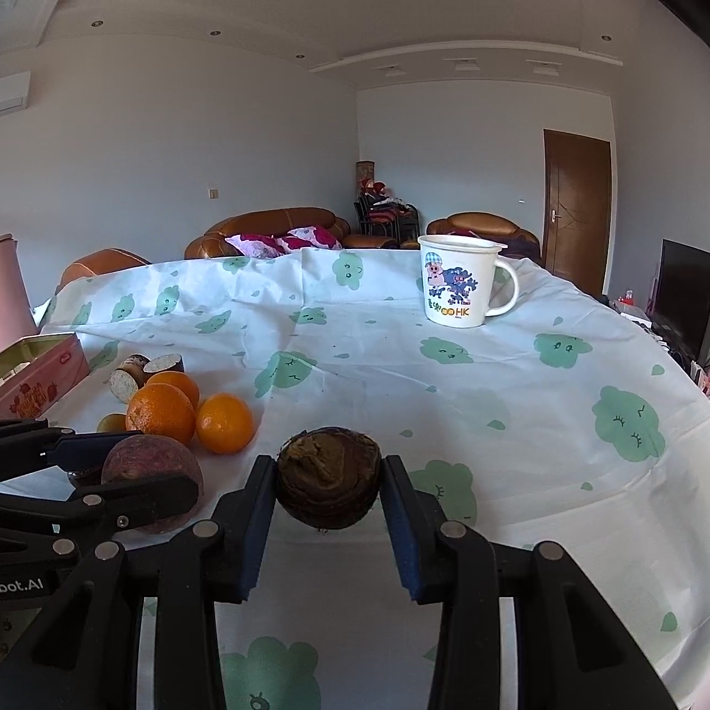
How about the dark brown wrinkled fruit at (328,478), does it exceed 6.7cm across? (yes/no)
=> No
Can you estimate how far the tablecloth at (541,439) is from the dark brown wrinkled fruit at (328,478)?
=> About 16.0cm
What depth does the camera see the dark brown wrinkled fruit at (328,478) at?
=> About 10.4cm
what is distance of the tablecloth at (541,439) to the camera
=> About 18.4cm
